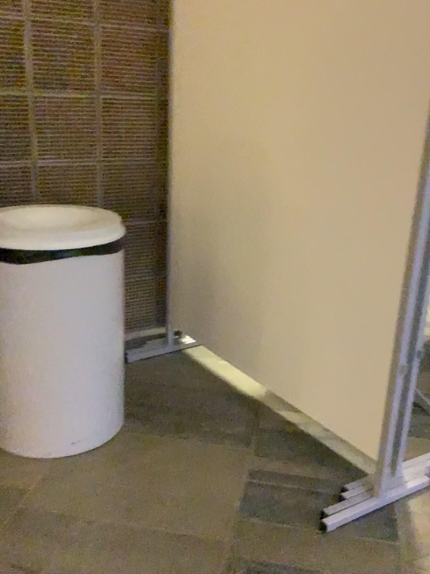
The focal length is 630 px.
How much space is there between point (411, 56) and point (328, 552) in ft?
4.14

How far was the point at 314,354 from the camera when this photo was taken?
1949 mm

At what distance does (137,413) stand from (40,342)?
0.56 metres

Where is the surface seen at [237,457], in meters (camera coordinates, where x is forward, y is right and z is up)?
(2.04, 0.07, -0.55)

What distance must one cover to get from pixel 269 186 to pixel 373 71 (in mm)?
522

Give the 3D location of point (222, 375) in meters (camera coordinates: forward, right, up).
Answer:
(2.55, 0.03, -0.36)

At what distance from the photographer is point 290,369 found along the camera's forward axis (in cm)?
206

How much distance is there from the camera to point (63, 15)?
2.27 m

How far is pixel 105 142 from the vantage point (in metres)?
2.50

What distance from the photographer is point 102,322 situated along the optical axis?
6.42 feet

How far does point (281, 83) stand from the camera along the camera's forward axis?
74.2 inches

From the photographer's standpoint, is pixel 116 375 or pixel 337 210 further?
pixel 116 375

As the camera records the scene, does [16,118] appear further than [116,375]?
Yes

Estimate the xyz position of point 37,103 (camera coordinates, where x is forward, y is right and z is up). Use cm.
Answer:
(232, -65, 67)

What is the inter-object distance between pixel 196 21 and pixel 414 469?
1682 millimetres

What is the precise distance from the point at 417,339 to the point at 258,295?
1.87 feet

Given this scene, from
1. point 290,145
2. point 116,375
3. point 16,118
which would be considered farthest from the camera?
point 16,118

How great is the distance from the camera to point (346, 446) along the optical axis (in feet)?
6.37

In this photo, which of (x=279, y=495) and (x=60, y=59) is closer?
(x=279, y=495)

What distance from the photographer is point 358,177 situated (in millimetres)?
1688

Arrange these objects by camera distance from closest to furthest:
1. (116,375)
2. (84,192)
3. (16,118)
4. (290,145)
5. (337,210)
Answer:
(337,210)
(290,145)
(116,375)
(16,118)
(84,192)

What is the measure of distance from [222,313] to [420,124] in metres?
1.09

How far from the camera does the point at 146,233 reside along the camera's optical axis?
2.74 meters
